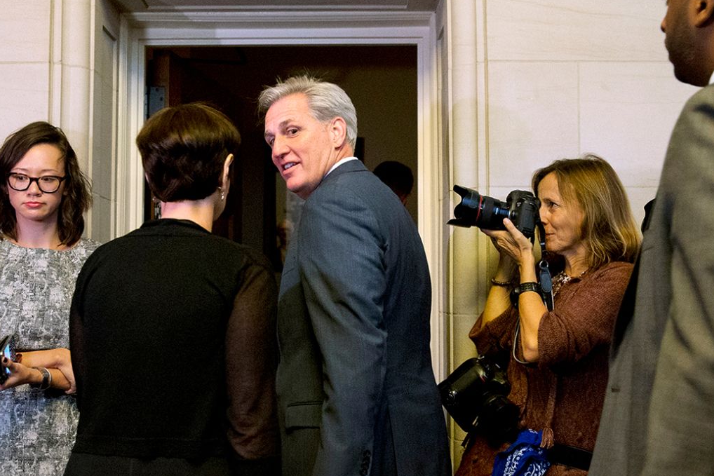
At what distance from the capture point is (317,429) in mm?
1515

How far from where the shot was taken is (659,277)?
96cm

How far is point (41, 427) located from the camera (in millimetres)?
1807

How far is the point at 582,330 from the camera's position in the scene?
176cm

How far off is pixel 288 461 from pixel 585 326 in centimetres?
75

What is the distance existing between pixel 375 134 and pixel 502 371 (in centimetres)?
272

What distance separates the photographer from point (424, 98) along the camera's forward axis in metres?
2.85

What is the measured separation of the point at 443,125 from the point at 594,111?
0.47 metres

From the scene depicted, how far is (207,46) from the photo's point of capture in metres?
2.87

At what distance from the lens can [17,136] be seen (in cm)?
199

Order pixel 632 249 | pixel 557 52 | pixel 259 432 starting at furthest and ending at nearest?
pixel 557 52, pixel 632 249, pixel 259 432

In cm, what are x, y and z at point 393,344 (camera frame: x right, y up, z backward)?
(7, -22, -159)

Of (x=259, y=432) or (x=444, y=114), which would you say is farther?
(x=444, y=114)

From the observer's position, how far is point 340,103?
1.78 meters

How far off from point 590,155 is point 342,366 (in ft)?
3.87

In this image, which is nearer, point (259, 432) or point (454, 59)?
point (259, 432)

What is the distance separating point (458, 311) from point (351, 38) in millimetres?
1138

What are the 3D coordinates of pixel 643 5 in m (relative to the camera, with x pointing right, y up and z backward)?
(0.90, 0.74, -2.52)

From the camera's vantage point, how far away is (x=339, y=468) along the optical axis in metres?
1.42

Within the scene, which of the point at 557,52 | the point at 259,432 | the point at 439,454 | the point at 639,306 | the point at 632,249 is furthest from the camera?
the point at 557,52

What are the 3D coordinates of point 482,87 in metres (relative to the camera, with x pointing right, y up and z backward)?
(0.39, 0.48, -2.47)

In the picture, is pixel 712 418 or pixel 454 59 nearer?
pixel 712 418

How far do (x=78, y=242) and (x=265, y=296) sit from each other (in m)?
0.95
